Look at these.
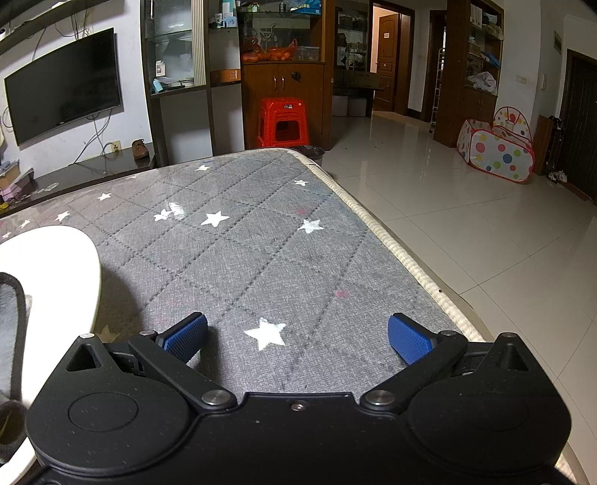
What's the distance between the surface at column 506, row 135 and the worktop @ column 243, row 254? 303.4 cm
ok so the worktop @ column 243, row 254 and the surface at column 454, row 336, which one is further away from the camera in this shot the worktop @ column 243, row 254
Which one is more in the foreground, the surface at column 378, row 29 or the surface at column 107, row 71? the surface at column 107, row 71
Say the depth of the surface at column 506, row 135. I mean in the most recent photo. 204.7 cm
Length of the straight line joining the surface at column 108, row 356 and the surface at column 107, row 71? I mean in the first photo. 208.8 cm
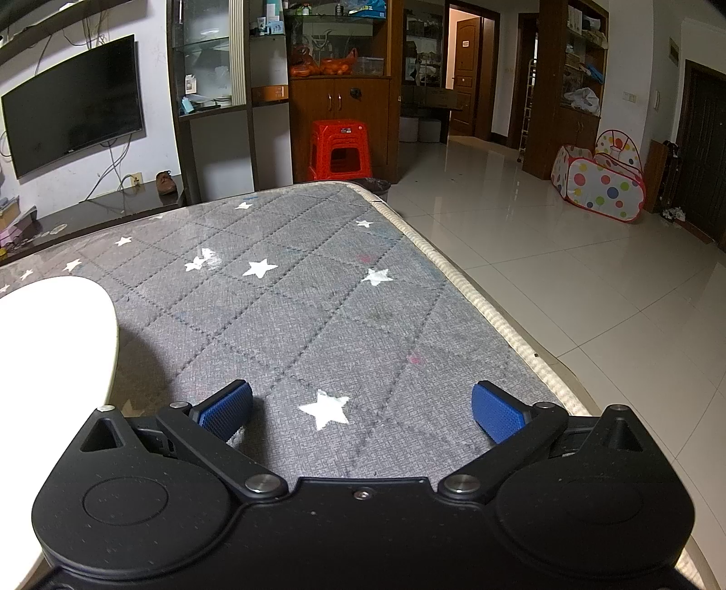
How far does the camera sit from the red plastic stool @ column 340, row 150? 170.5 cm
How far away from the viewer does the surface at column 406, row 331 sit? 18.4 cm
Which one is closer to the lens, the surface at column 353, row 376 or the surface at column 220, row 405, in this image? the surface at column 220, row 405
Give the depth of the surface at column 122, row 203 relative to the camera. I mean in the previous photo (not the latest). 26.3 cm
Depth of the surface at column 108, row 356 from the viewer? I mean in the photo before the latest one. 6.8 cm
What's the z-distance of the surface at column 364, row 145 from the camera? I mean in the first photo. 248.9 cm
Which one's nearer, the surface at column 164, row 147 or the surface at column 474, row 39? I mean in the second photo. the surface at column 164, row 147
